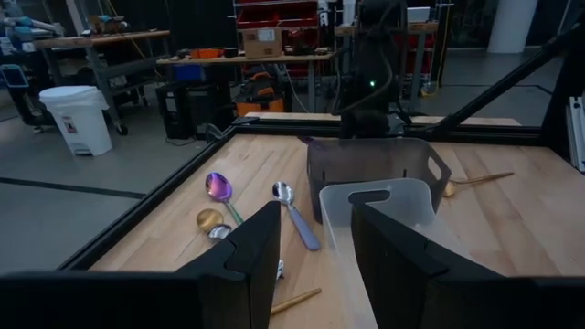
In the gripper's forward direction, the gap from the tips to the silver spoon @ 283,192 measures 357 millimeters.
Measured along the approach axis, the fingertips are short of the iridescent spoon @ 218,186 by 369 millimeters.
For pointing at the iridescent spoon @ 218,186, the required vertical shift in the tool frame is down.
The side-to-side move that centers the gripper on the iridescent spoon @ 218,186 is 143 millimeters to the left.
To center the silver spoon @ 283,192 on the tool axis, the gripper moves 29 millimeters to the left and 154 millimeters down.
